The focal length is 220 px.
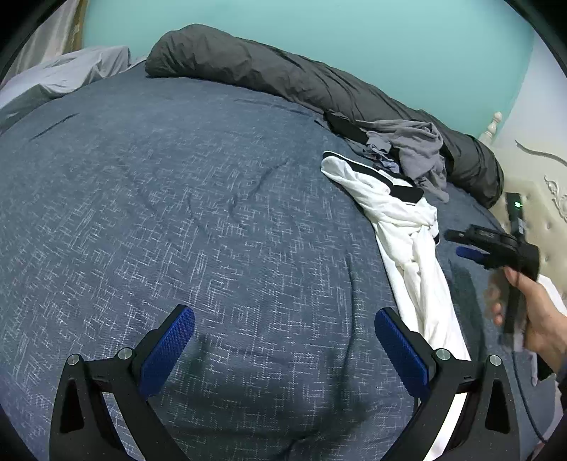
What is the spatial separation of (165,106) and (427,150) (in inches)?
30.24

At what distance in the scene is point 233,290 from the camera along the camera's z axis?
18.1 centimetres

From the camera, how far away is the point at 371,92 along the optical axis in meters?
0.702

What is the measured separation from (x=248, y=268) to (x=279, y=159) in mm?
224

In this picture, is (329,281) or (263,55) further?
(263,55)

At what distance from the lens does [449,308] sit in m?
0.219

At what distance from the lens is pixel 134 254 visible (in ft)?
0.534

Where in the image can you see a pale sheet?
(60, 71)

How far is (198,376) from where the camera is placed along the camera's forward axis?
129 millimetres

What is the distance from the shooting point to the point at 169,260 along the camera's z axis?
174mm

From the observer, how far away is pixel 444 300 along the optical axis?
225 millimetres

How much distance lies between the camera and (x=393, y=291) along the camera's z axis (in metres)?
0.239

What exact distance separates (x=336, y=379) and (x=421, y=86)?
4.168ft

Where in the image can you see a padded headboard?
(546, 199)

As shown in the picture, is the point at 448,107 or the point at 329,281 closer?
the point at 329,281

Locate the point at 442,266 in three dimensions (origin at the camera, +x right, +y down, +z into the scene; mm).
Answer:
(292, 44, 326)

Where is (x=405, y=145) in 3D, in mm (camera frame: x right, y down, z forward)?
(377, -301, 561)

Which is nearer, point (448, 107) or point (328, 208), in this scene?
point (328, 208)

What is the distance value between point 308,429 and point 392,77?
125.7cm
